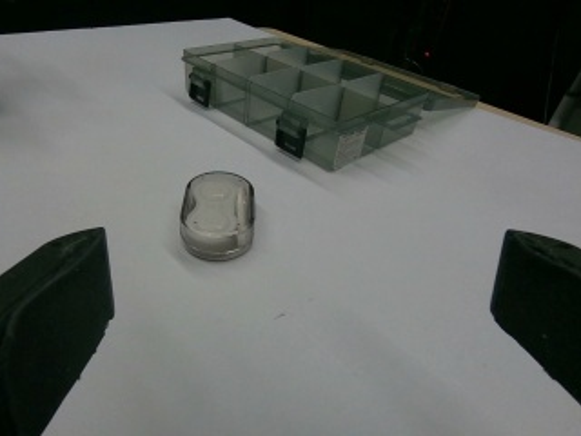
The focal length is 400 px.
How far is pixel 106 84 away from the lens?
15.22 inches

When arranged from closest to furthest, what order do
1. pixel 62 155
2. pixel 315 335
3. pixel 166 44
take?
pixel 315 335
pixel 62 155
pixel 166 44

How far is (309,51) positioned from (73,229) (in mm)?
313

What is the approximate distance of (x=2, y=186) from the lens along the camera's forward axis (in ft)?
0.77

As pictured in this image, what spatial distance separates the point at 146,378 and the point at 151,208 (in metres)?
0.11

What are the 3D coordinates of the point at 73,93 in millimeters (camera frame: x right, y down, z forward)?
(-206, -118, 361)

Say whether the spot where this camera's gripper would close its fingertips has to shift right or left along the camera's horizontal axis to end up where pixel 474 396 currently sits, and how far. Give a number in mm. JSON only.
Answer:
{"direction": "right", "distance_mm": 75}

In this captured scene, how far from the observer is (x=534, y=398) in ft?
0.57

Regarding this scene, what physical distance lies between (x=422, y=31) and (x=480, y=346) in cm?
175.4

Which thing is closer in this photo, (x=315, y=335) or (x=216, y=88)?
(x=315, y=335)

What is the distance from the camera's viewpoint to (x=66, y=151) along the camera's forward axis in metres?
0.28

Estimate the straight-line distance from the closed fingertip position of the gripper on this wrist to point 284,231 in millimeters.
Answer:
124

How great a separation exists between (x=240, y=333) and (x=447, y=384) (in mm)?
92

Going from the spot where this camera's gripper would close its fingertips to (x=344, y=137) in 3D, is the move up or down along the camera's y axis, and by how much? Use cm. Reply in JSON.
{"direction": "up", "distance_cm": 6.5}

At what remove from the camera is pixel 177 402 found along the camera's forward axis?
0.482 ft

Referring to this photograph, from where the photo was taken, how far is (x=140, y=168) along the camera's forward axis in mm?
271

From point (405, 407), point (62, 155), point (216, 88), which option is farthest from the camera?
point (216, 88)

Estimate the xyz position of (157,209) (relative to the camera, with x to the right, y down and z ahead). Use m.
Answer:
(-0.082, -0.005, 0.236)

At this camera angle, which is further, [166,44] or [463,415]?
[166,44]

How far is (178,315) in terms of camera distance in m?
0.18

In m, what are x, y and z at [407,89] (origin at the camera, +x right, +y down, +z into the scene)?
(0.106, -0.117, 0.366)

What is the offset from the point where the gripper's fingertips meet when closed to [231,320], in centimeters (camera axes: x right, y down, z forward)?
(-3.0, 3.9, 6.8)

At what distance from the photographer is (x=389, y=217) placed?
26.5cm

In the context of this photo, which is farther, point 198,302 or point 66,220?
point 66,220

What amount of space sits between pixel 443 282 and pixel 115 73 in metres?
0.39

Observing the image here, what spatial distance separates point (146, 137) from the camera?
0.31 m

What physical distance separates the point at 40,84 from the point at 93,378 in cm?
33.5
